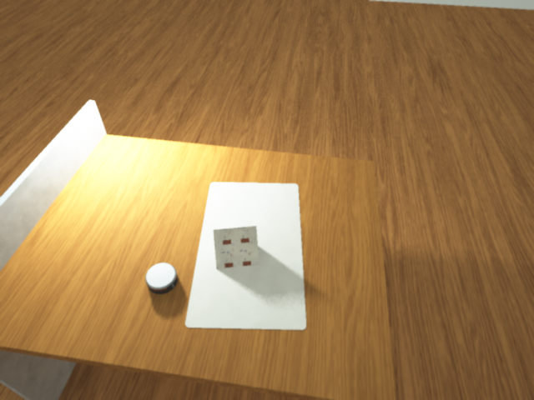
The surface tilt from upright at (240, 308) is 90°.
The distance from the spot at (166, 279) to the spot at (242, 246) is 23.0 centimetres.
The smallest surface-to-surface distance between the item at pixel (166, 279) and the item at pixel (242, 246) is 11.0 centimetres.
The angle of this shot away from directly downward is 44°.
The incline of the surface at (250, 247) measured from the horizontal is 50°.
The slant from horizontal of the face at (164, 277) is 0°.
